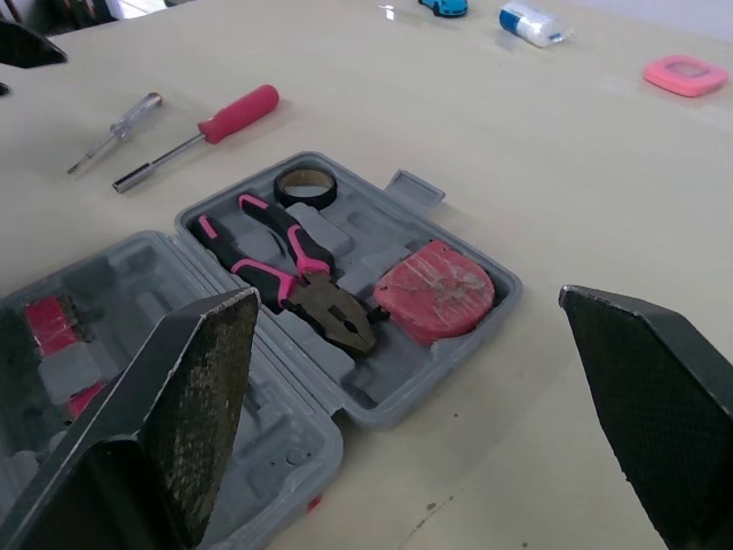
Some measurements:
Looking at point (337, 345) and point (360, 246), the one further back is point (360, 246).
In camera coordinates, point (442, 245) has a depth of 0.262 m.
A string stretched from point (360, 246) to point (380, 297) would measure 0.056 m.
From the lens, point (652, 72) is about 0.454 m away.
